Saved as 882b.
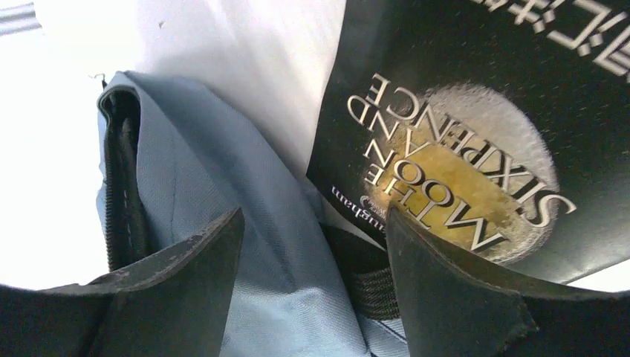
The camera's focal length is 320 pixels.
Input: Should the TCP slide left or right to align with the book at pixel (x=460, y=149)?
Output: right
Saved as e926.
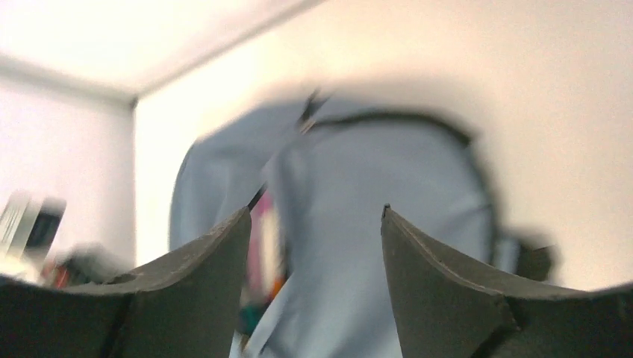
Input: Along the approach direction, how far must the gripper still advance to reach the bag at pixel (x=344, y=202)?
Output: 10.4 centimetres
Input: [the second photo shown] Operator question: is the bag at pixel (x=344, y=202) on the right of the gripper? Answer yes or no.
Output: yes
